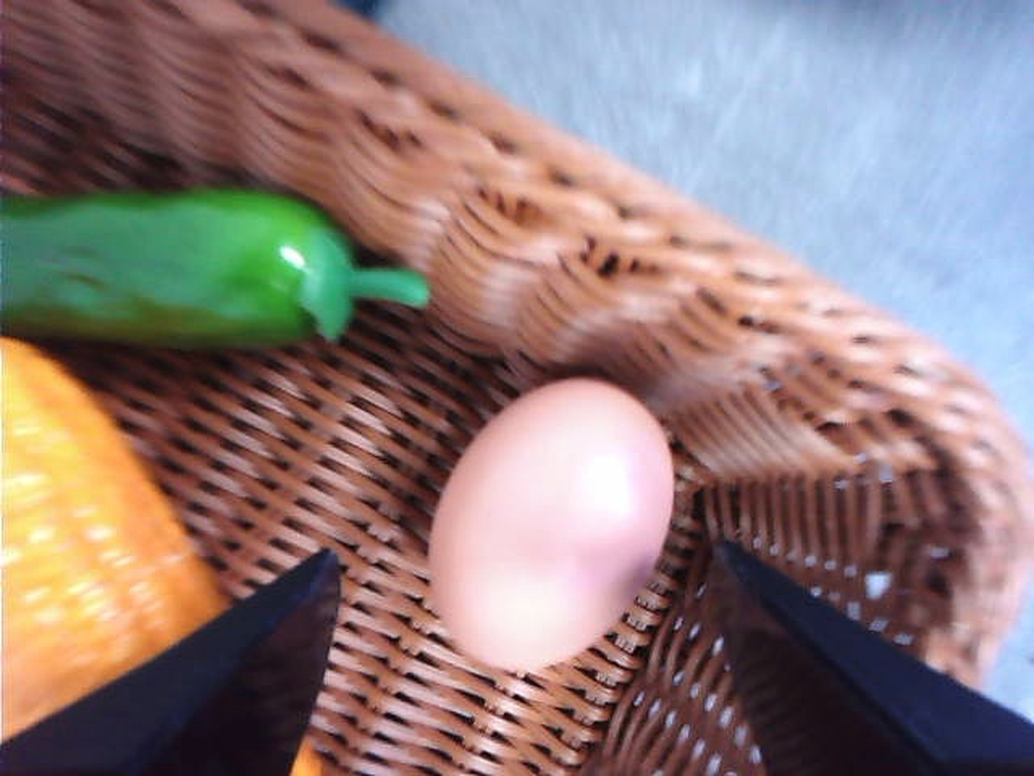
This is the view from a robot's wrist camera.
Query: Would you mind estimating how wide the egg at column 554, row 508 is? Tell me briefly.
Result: Something like 43 millimetres.
